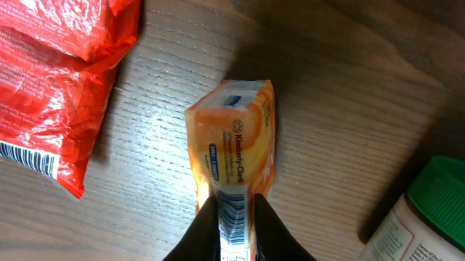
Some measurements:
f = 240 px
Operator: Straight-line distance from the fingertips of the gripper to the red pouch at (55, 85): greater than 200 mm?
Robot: No.
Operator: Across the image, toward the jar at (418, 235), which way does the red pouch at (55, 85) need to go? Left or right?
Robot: right
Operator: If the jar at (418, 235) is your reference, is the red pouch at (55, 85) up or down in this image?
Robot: up
